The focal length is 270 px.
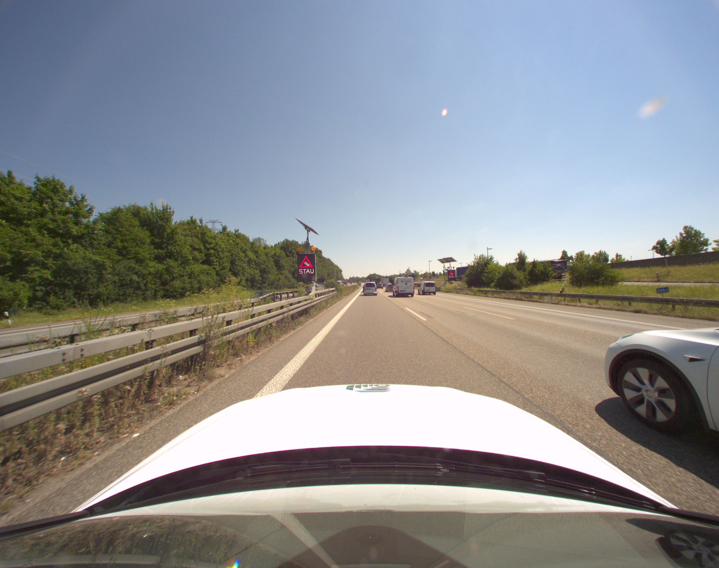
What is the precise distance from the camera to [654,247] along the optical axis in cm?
3506

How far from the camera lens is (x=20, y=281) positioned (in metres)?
21.2

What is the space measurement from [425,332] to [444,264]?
49.8m

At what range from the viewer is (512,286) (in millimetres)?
32097

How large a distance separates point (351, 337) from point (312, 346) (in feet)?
4.85

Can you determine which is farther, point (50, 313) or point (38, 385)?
point (50, 313)

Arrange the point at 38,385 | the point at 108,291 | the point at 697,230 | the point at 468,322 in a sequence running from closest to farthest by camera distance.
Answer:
1. the point at 38,385
2. the point at 468,322
3. the point at 108,291
4. the point at 697,230

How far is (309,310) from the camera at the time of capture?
14042 mm

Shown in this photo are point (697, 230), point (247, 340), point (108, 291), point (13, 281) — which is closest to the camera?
point (247, 340)

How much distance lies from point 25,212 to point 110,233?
23.8 ft

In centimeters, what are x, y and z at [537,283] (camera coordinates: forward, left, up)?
(3145, -2022, -14)

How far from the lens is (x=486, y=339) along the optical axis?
7.47 m

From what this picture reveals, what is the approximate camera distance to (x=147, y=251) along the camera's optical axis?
1297 inches

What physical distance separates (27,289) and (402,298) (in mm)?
30157

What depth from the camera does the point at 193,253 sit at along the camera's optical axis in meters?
42.6

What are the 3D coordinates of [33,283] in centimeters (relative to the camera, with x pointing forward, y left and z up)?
(2151, 2643, -6)

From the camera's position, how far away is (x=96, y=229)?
28.4 m

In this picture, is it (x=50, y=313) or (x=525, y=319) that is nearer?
(x=525, y=319)

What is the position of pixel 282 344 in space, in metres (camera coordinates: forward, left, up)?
(7.13, 2.17, -1.62)

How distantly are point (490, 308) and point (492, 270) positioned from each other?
2635cm

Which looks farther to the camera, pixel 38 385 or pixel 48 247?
pixel 48 247

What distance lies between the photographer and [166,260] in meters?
43.4

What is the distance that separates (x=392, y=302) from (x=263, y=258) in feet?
186
